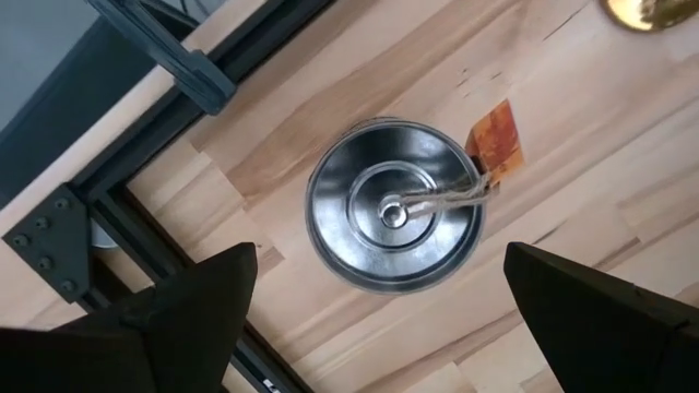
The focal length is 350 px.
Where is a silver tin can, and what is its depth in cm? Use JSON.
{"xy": [394, 254], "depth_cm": 15.6}
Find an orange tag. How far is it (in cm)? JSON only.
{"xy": [494, 149], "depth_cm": 15.3}
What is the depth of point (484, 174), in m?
0.146
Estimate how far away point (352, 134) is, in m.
0.145
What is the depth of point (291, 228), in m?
0.248
